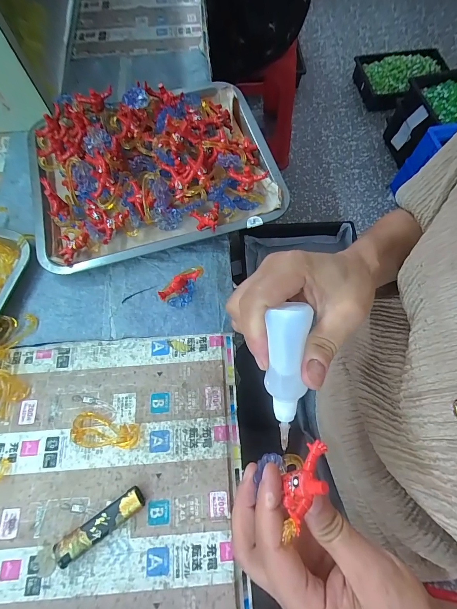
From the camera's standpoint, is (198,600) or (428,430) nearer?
(428,430)

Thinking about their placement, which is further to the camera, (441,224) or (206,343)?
(206,343)

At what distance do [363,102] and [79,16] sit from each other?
1347mm

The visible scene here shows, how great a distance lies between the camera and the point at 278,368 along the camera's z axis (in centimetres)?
18.1

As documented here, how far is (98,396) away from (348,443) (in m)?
0.267

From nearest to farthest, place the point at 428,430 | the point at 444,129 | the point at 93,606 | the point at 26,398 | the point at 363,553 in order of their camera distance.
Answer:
the point at 363,553, the point at 428,430, the point at 93,606, the point at 26,398, the point at 444,129

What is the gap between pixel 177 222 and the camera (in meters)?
0.371

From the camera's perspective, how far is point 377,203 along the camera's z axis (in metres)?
1.254

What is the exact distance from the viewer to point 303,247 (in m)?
1.176

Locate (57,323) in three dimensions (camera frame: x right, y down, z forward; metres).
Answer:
(-0.195, 0.021, 0.335)

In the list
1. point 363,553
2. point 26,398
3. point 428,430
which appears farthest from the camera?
point 26,398

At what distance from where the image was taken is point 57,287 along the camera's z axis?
352 mm

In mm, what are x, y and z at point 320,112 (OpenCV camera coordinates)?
(444, -929, 1424)

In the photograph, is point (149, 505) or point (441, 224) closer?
point (441, 224)

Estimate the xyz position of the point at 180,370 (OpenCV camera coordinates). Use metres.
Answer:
(-0.052, 0.072, 0.319)

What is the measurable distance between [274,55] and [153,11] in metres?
0.484

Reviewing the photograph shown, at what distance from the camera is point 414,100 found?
1.187 metres

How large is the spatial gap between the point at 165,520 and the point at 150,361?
0.488ft

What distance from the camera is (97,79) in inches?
19.20

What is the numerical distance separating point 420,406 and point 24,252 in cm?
42.6

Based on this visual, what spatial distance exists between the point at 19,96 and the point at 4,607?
56.8cm

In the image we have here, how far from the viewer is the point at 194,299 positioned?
0.347m

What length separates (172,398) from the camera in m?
0.309
